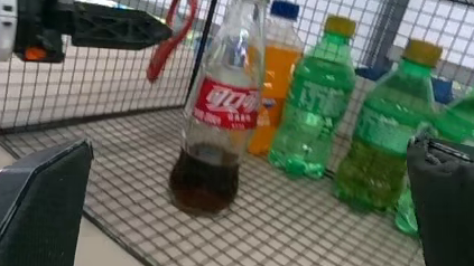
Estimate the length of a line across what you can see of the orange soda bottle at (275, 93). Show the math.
Real span ~ 15.1 cm
Endpoints: (267, 152), (289, 2)
Span in the image = sqrt((289 - 267)**2 + (152 - 2)**2) = 152 px
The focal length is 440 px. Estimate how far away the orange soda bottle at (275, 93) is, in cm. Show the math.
Depth = focal length * real span / span in the image = 440 * 15.1 / 152 = 43.7 cm
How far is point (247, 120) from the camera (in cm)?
31.4
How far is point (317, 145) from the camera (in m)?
0.41
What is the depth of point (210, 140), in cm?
31.3
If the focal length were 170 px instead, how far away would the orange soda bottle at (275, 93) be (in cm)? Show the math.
Depth = focal length * real span / span in the image = 170 * 15.1 / 152 = 16.9 cm
